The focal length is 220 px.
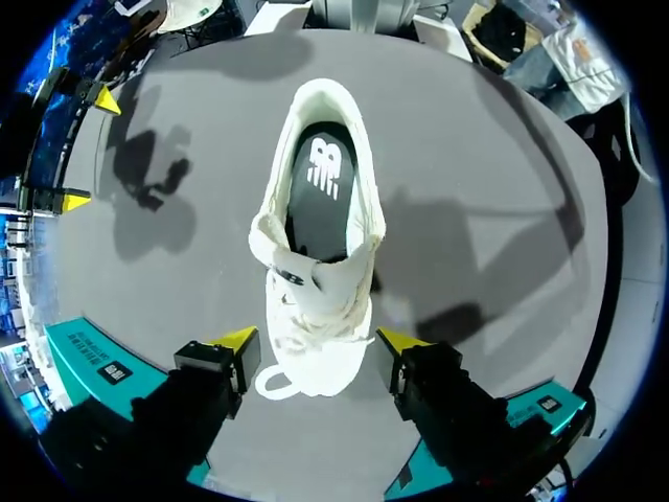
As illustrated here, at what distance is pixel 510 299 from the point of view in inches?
9.26

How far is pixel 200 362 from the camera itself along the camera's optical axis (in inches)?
2.50

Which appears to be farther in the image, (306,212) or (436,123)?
(436,123)

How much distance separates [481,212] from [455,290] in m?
0.108

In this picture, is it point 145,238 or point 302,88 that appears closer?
point 302,88

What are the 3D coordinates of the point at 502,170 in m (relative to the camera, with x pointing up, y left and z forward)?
(0.116, -0.257, 0.233)

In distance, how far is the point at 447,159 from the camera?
237 mm

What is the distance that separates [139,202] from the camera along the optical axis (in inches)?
9.95

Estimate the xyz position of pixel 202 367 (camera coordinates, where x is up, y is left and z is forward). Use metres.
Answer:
(-0.043, 0.046, 0.064)

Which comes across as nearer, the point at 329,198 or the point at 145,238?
the point at 329,198

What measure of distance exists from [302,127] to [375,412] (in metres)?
0.350

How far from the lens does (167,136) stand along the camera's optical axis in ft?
0.819

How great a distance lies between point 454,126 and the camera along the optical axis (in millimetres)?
235

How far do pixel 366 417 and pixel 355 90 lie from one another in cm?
45.0

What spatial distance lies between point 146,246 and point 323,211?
0.275m

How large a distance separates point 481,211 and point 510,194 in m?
0.074

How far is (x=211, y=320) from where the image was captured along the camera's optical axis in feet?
0.819

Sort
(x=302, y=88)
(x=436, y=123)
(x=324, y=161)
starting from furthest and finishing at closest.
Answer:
(x=436, y=123) > (x=324, y=161) > (x=302, y=88)

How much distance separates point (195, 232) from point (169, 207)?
6.4 cm

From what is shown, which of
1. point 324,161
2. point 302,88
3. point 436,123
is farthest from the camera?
point 436,123

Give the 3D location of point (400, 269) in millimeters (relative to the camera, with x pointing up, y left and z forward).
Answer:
(-22, -84, 241)

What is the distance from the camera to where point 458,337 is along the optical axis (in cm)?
23.9

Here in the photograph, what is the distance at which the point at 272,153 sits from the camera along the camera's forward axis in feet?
0.803
